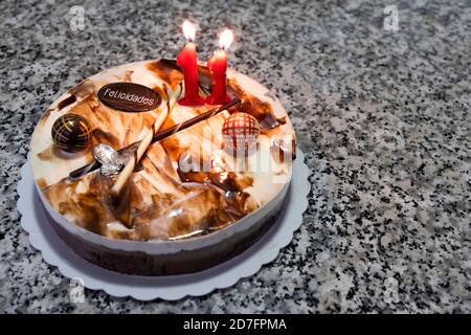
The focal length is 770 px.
Can u tell how long the candle shaped like number 1 at (189, 68) is
In millimetres, please.
Approximately 74 mm.
I'm wondering whether the round cake at (165, 173) is less wide than 87 mm. (yes/no)
No.
Sanity check: how long is the chocolate curl decoration at (161, 136) really? In millimetres, please.
Approximately 154 mm.
